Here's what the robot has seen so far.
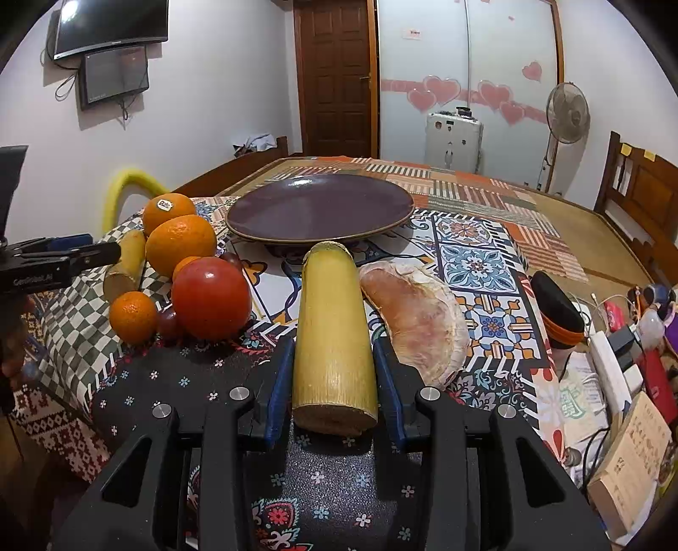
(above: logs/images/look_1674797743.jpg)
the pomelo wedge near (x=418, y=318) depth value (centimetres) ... 14.1
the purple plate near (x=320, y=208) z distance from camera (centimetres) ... 28.6
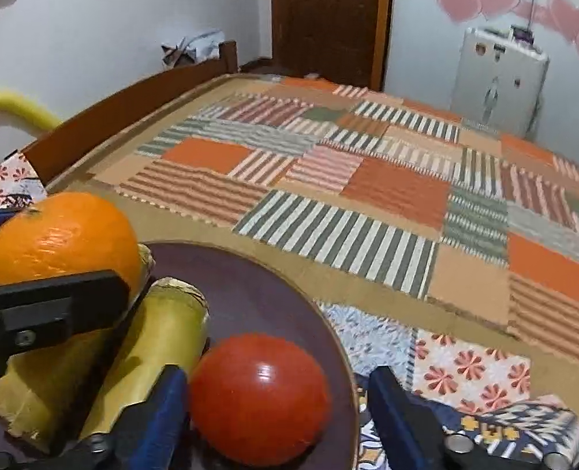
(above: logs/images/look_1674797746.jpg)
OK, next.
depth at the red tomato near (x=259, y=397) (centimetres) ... 10.1
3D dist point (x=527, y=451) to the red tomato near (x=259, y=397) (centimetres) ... 14.2
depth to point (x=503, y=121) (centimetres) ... 127.5
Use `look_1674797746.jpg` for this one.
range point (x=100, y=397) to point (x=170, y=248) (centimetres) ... 10.0
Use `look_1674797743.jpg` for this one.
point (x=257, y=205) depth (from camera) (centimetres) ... 28.6
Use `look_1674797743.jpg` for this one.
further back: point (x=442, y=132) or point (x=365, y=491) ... point (x=442, y=132)
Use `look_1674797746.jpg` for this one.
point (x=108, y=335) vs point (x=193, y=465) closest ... point (x=193, y=465)
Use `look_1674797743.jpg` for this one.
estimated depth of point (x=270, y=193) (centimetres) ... 31.2
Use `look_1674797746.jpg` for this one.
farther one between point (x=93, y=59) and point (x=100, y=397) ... point (x=93, y=59)
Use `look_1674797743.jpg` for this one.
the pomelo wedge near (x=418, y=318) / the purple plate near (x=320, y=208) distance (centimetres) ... 18.8
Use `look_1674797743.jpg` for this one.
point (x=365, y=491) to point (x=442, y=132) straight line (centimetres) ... 181.4
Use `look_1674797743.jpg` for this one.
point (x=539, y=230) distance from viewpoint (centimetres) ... 65.5
